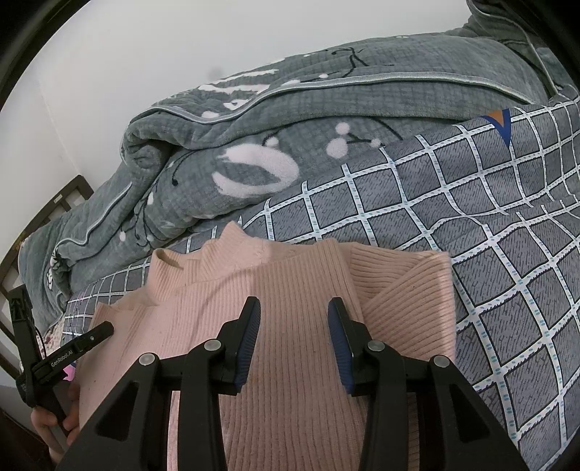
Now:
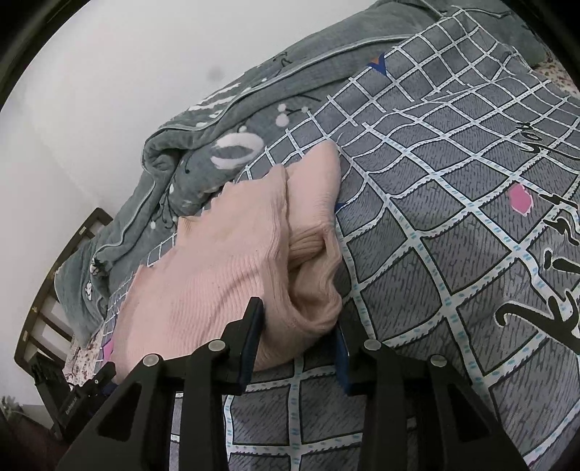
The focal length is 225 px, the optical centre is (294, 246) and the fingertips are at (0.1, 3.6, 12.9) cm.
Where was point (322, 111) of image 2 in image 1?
[411, 162]
